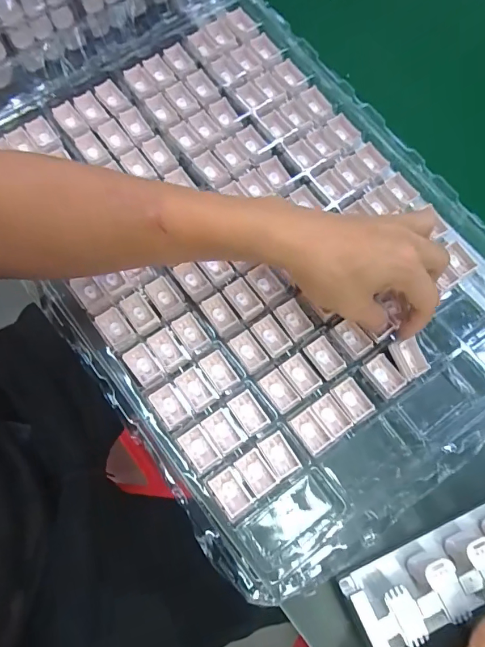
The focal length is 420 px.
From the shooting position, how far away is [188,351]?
35.8cm

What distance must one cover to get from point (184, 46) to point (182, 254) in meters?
0.296

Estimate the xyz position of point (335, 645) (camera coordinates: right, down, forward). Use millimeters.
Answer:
(69, 240, 279)

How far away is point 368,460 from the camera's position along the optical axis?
331 mm

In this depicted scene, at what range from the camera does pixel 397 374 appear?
0.351m

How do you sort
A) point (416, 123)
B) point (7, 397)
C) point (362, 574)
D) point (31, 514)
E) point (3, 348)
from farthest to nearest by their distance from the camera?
point (416, 123)
point (3, 348)
point (7, 397)
point (31, 514)
point (362, 574)

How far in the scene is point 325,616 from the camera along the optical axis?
284 mm

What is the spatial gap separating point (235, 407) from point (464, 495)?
0.657 feet

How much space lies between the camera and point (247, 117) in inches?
17.30

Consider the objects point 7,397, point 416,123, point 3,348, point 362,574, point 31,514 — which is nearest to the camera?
point 362,574

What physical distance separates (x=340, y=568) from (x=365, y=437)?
0.342 feet

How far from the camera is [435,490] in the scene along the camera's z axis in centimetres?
32.2

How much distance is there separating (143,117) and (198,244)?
224mm

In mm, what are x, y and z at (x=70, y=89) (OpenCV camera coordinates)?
(-172, -228, 459)

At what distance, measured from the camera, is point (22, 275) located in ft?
0.988

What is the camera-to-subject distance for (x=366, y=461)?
33.1 cm

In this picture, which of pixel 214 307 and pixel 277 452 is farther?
pixel 214 307

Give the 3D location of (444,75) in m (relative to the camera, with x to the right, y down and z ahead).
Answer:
(0.357, -0.426, 0.792)

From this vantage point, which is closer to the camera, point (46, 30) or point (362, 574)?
point (362, 574)

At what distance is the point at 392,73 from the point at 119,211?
0.720 meters

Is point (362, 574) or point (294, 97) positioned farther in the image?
point (294, 97)

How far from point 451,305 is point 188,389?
0.807 ft

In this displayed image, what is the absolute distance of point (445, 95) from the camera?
32.30 inches
